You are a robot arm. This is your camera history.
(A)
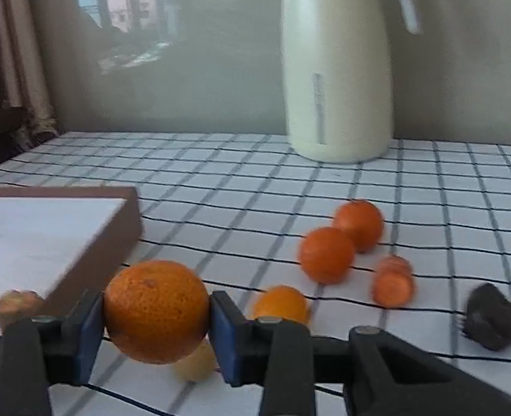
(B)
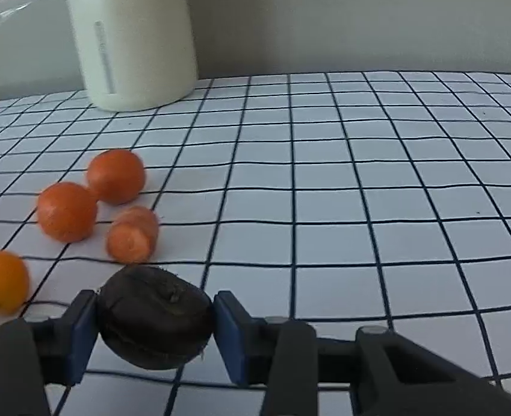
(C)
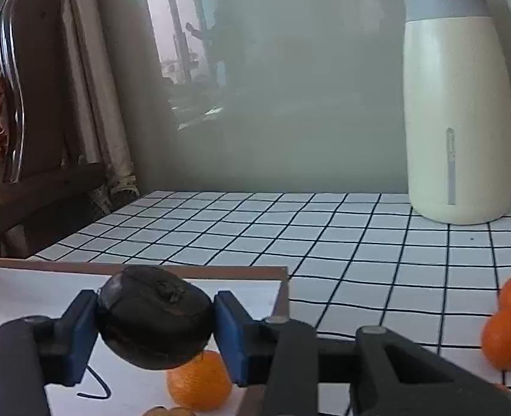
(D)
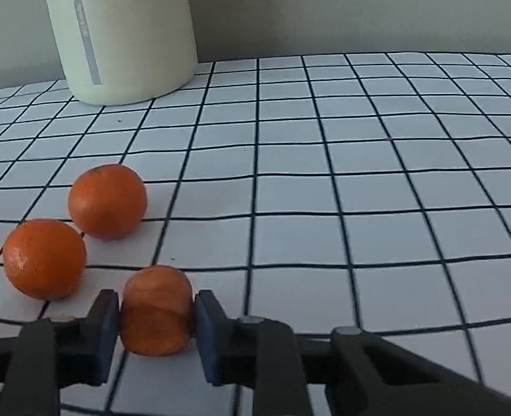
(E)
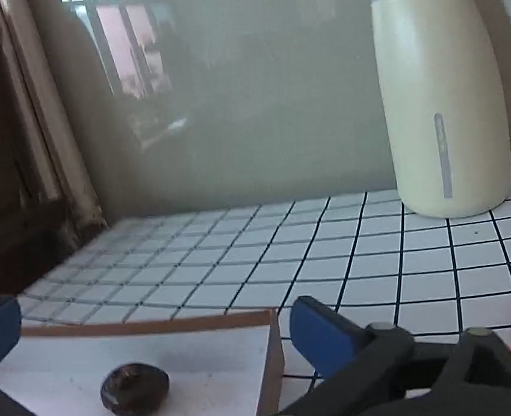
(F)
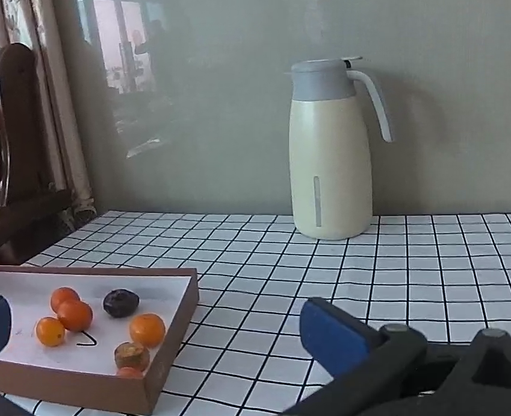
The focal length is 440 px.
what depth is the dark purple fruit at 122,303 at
20.8 in
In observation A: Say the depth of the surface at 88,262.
11.3 in
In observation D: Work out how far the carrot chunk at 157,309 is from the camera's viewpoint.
5.1 in
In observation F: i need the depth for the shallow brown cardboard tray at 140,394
14.2 in
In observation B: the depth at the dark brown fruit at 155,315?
4.7 in
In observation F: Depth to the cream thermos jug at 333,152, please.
26.3 in
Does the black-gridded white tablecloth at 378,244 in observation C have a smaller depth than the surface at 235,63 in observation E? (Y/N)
Y
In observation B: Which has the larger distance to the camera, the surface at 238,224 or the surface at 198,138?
the surface at 198,138
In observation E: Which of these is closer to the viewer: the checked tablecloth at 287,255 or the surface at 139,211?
the checked tablecloth at 287,255
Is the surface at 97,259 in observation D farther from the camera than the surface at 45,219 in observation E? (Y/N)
N
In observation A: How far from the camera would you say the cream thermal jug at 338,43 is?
18.4 in
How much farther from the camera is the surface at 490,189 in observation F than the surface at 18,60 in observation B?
6.0 in
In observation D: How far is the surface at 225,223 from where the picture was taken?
9.5 in
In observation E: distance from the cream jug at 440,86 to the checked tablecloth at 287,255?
8.7 in
